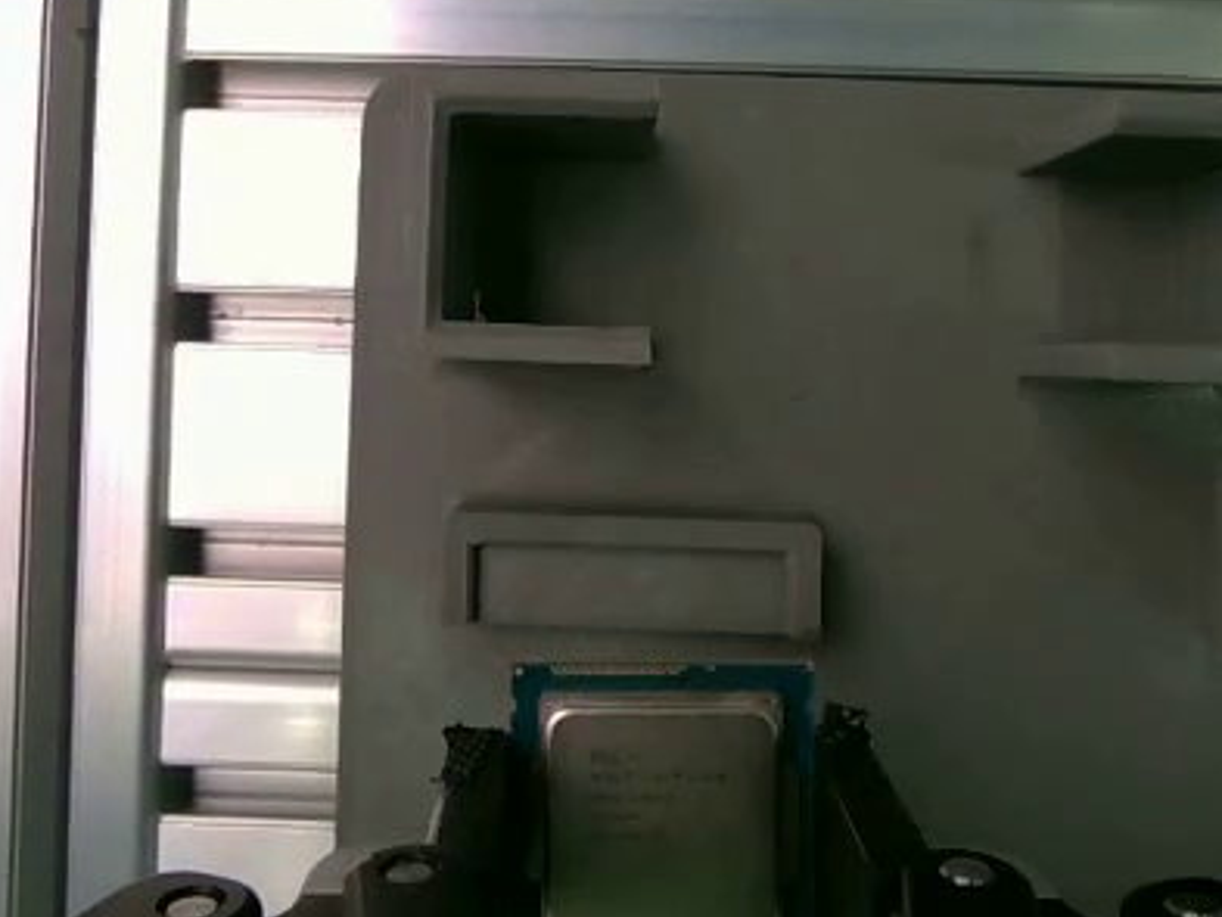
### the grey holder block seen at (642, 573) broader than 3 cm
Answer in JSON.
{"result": false}

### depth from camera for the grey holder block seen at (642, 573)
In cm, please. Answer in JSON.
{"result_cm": 19.1}

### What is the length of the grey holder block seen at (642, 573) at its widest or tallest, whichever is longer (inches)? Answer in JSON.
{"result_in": 2.3}

